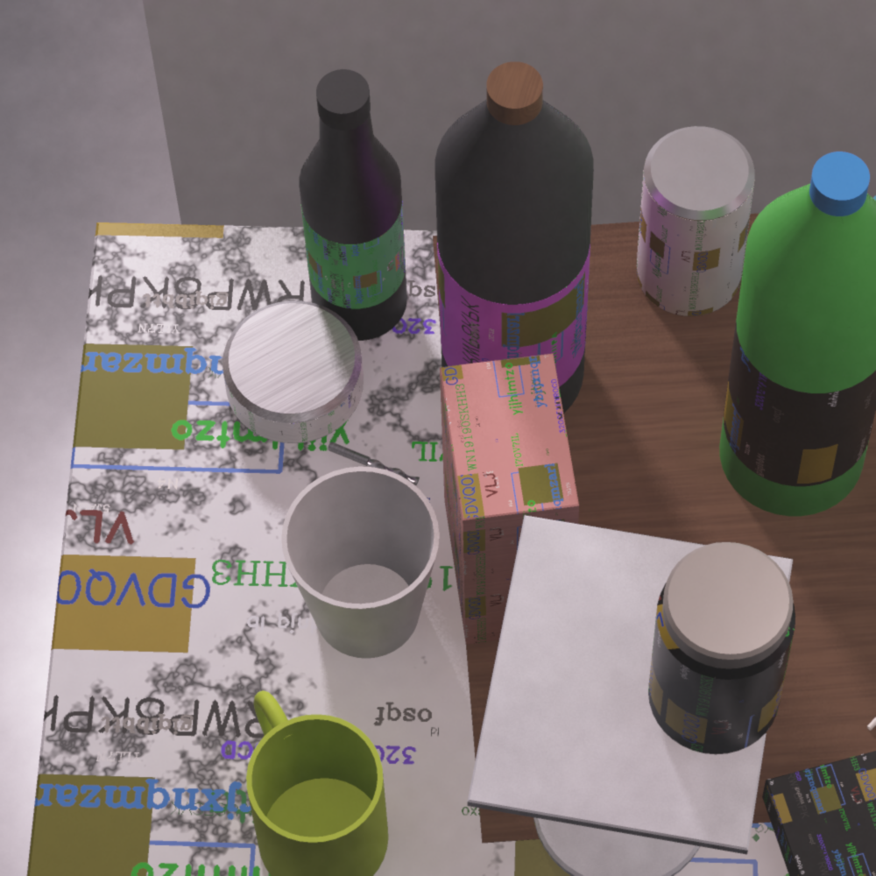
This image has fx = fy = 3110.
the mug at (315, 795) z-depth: 1.8 meters.
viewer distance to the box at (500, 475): 1.7 meters.
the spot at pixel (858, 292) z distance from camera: 1.7 meters.
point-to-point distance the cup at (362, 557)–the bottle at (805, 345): 0.3 meters.
